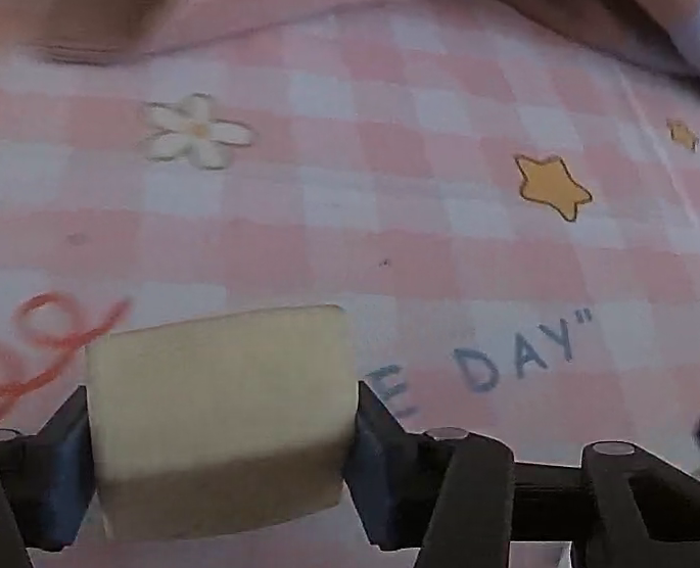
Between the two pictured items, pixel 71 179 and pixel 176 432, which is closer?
pixel 176 432

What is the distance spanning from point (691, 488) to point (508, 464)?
25mm

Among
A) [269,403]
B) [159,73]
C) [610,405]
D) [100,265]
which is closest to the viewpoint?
[269,403]

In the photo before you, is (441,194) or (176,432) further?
(441,194)

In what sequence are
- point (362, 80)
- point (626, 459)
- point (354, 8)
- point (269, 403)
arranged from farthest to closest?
point (354, 8) → point (362, 80) → point (269, 403) → point (626, 459)

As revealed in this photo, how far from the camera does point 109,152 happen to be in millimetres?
239

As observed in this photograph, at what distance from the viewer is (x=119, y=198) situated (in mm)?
230

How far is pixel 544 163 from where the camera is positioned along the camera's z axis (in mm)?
303

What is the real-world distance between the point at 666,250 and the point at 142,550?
0.756 ft

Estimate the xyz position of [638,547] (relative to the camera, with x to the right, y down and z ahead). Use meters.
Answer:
(0.032, 0.028, 0.075)

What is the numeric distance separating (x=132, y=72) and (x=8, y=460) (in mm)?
202

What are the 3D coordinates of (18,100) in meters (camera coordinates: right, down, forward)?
(-0.114, -0.063, 0.241)

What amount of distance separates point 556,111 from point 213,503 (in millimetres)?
258

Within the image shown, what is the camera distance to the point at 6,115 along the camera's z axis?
0.23 metres

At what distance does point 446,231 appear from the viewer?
0.866 ft

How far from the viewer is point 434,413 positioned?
8.66 inches

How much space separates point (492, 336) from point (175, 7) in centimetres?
15.9

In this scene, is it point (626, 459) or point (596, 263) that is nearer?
point (626, 459)

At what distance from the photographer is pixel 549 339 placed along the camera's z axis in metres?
0.25

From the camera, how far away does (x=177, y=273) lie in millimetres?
221

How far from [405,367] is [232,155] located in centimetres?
9.2

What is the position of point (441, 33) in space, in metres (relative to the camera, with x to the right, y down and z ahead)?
(0.044, -0.114, 0.337)

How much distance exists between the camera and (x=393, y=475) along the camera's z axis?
0.11 m
